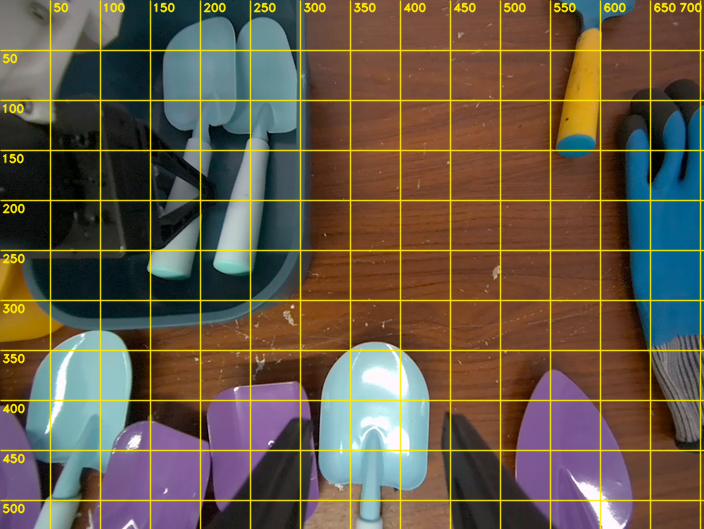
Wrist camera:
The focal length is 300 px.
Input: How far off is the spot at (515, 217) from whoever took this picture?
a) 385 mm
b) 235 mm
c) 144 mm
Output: b)
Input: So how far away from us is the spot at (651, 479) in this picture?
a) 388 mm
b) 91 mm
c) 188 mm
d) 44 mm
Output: c)
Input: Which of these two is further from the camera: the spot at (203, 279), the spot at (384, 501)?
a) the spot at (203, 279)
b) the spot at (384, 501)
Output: a)
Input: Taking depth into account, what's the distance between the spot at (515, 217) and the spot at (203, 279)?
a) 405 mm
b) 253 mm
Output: b)
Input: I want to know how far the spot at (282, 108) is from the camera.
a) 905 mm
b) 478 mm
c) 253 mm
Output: c)
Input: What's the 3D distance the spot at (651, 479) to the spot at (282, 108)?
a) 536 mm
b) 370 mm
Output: b)
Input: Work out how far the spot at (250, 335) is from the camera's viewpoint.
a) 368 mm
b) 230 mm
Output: b)
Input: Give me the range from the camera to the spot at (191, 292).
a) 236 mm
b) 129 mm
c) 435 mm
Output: a)
